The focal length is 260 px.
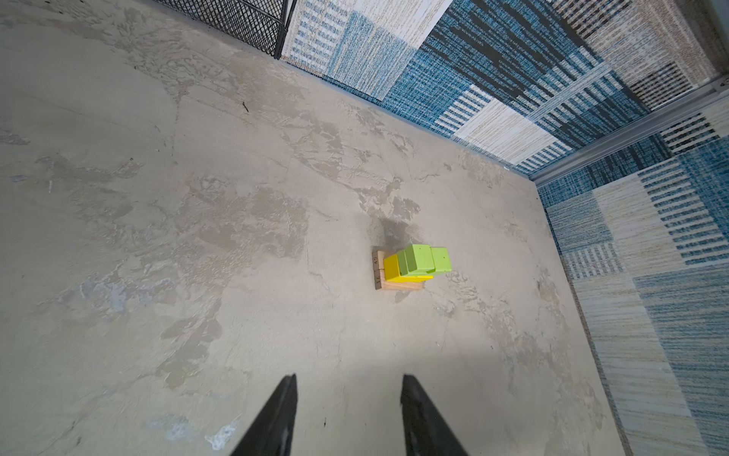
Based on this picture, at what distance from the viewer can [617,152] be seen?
0.629 meters

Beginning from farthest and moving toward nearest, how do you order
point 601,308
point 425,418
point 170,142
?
point 601,308, point 170,142, point 425,418

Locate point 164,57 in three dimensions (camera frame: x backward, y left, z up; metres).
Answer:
(-0.324, 0.236, 0.193)

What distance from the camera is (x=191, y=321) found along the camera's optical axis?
0.243m

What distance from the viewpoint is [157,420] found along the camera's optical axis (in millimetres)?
210

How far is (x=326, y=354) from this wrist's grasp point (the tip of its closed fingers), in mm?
221

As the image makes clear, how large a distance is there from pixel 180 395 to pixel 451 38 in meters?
0.576

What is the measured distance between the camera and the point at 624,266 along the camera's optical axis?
0.589m

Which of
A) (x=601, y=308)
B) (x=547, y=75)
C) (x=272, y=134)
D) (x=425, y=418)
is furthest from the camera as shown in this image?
(x=601, y=308)

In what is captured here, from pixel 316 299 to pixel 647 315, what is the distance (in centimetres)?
72.7

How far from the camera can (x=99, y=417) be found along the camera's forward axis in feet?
0.643

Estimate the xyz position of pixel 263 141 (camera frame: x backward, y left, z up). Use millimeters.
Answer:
(-351, 119, 100)

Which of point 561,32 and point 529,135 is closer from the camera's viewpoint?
point 561,32

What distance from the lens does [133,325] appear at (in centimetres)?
22.4

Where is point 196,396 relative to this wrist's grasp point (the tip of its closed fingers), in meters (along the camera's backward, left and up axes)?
(-0.133, 0.135, -0.096)

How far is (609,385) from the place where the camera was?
578mm

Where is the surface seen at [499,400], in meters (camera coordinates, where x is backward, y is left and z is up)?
(-0.392, -0.230, -0.259)

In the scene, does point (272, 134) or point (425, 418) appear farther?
point (272, 134)

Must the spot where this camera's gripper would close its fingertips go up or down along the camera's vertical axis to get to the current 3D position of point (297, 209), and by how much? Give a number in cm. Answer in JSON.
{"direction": "up", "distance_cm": 6.4}

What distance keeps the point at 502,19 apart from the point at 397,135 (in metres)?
0.230

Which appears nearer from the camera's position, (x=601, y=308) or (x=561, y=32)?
(x=561, y=32)

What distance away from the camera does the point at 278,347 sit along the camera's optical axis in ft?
0.891

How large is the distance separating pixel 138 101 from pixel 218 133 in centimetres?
8.5

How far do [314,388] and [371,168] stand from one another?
1.004 feet

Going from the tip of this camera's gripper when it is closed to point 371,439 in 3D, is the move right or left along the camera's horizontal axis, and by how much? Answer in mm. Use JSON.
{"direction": "right", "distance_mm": 24}

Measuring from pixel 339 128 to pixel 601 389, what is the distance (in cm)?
73.5

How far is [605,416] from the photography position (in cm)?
51.2
